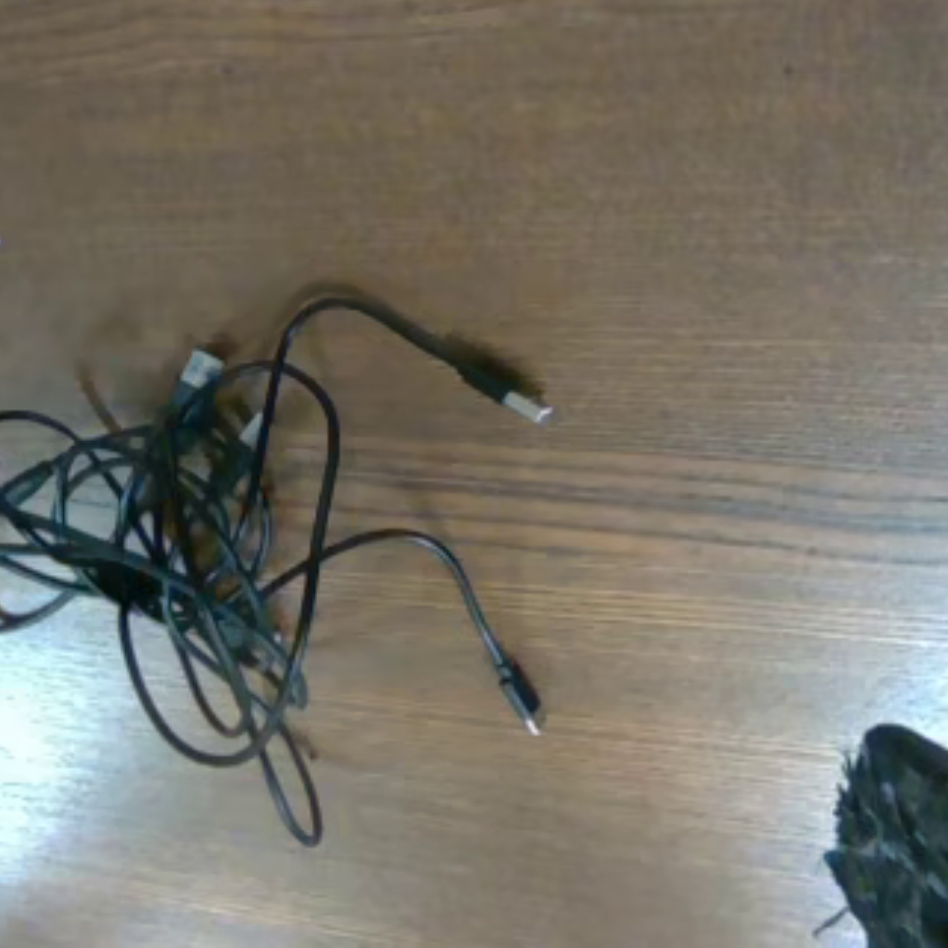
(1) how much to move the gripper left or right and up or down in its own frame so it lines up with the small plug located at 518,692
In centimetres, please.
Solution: right: 4.2 centimetres and down: 16.0 centimetres
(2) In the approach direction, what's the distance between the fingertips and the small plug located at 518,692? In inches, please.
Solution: 7.8 inches
